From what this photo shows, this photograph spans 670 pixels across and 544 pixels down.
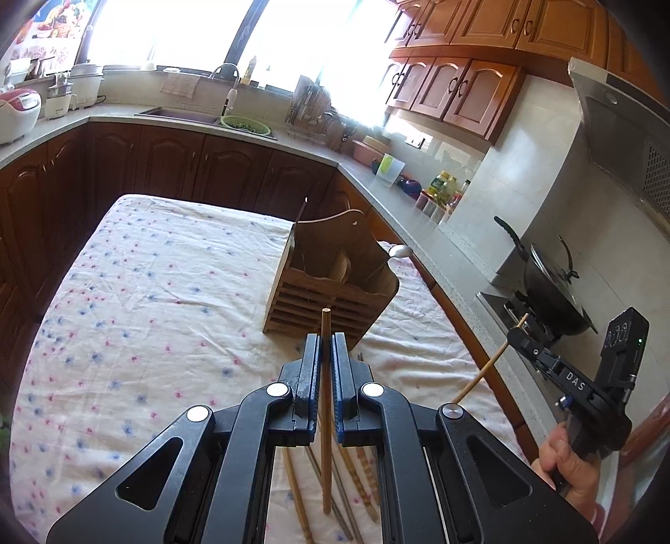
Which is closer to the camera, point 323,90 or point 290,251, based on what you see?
point 290,251

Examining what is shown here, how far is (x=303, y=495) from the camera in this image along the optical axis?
0.19m

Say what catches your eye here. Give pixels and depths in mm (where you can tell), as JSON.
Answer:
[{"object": "L-shaped counter", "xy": [419, 218]}, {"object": "wok", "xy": [549, 285]}, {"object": "cloth-covered table", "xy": [147, 293], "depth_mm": 303}, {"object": "sink", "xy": [184, 115]}, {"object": "spoon", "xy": [400, 251], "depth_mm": 343}, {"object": "dish rack", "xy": [310, 109], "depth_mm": 1359}]

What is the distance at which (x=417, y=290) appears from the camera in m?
0.62

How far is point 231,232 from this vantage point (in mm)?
495

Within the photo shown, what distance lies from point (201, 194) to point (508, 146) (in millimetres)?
1450

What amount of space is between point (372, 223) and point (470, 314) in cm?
54.6

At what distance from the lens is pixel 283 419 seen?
0.07 meters

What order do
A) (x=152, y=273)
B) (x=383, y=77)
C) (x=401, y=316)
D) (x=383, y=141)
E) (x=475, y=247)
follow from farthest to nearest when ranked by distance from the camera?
(x=383, y=141)
(x=383, y=77)
(x=475, y=247)
(x=401, y=316)
(x=152, y=273)

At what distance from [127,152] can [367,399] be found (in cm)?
145.7

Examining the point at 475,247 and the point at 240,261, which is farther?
the point at 475,247

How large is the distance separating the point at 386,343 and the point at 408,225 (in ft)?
1.84

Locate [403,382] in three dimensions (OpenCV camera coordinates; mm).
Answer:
(126, 169, 367)

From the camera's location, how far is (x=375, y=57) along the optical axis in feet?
4.75

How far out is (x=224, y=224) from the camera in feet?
1.66

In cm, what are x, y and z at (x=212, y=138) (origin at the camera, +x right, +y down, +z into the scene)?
(-52.9, -65.7, 104.0)

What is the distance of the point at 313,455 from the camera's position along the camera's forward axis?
233 mm

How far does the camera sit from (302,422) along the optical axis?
0.07m
